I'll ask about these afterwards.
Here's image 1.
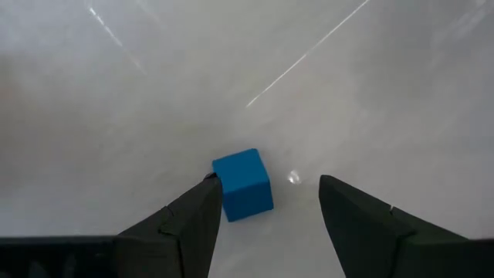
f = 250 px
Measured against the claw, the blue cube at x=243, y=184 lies left.
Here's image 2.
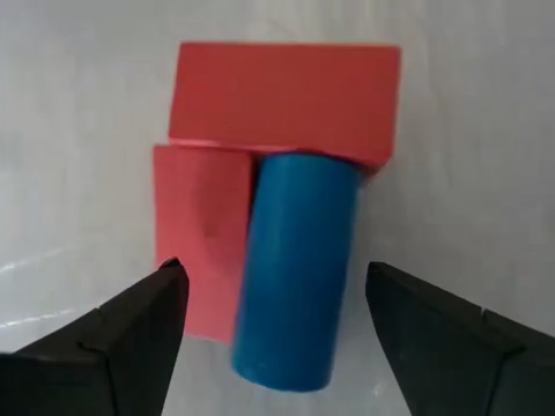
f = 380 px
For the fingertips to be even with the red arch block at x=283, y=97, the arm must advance 0.010 m.
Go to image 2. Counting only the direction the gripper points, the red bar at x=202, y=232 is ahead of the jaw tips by 0.012 m.
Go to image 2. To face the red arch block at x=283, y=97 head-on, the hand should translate 0.000 m to the right and 0.050 m up.
